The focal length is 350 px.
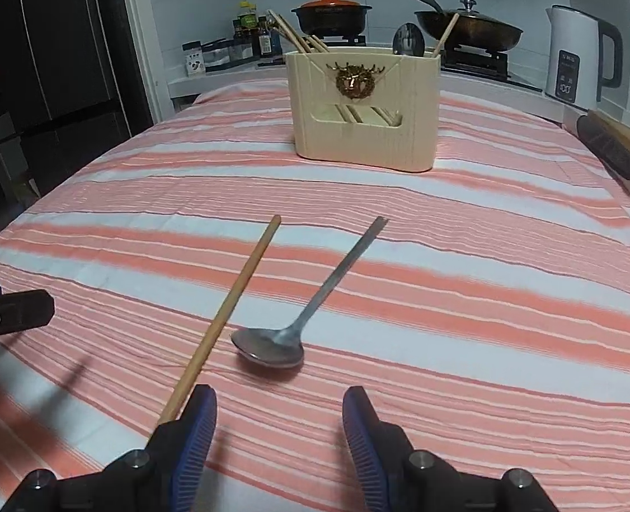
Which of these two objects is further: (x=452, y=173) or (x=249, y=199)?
(x=452, y=173)

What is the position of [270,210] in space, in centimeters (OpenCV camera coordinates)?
(-3.8, -4.0, 30.0)

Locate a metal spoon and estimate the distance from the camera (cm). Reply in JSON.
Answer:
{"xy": [312, 306], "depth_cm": 20.4}

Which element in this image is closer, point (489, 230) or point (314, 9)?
point (489, 230)

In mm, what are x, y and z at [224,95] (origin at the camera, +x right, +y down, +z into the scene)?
(-212, -407, 772)

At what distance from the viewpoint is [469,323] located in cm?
18.7

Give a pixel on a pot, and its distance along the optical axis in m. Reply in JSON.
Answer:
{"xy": [332, 15], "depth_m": 0.845}

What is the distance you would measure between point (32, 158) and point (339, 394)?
5.832 ft

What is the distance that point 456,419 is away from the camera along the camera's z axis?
140 mm

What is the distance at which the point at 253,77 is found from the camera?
2.592 ft

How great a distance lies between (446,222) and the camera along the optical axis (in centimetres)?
27.4

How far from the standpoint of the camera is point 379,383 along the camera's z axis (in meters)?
0.160

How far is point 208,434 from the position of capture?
3.94 inches

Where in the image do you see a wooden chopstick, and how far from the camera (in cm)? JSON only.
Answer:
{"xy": [227, 306], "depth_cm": 20.5}

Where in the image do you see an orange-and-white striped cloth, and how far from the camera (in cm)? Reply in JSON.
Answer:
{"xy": [507, 306], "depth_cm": 19.6}

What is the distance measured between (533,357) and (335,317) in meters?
0.122

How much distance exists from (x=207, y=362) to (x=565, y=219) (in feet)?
1.128

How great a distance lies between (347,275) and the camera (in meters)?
0.225

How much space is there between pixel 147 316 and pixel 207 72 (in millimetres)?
971

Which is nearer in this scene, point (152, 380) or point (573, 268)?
point (152, 380)

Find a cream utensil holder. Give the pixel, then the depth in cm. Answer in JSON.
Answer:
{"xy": [365, 107], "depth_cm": 33.1}

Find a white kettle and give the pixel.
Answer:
(574, 60)

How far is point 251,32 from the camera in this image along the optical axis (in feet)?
3.617
